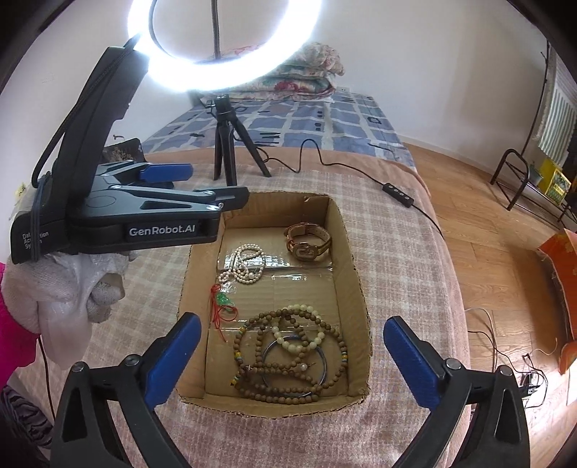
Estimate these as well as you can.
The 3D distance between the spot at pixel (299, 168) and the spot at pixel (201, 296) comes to 13.3 in.
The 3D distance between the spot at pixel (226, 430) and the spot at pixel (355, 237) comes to 12.4 in.
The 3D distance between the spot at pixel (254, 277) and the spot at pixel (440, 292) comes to 10.5 in.
